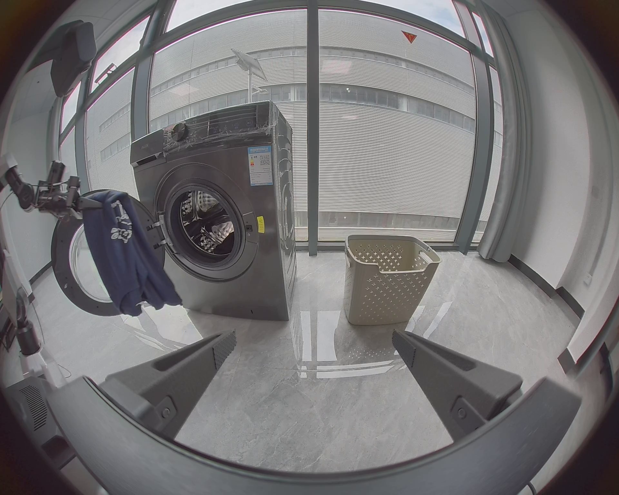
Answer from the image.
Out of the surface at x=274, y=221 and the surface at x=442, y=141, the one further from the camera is the surface at x=442, y=141.
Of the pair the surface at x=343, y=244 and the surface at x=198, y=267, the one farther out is the surface at x=343, y=244.
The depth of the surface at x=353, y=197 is 125.6 cm.
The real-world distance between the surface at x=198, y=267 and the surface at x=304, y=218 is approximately 87.4 cm.
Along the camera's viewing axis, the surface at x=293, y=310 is 80.3 cm out.
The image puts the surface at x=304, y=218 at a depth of 131.1 cm.
